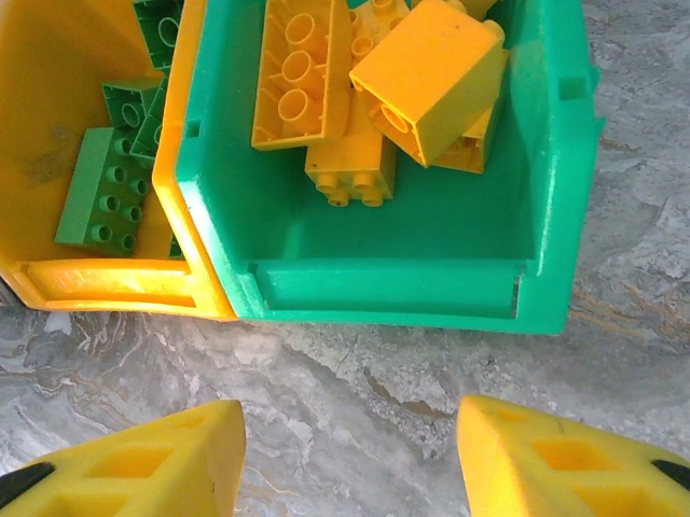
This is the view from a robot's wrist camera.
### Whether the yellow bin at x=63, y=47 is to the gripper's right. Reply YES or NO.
NO

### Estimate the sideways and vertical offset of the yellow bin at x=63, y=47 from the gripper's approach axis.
Move 14.0 centimetres left and 7.9 centimetres up.

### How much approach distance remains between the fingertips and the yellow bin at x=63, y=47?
Looks like 16.2 centimetres.

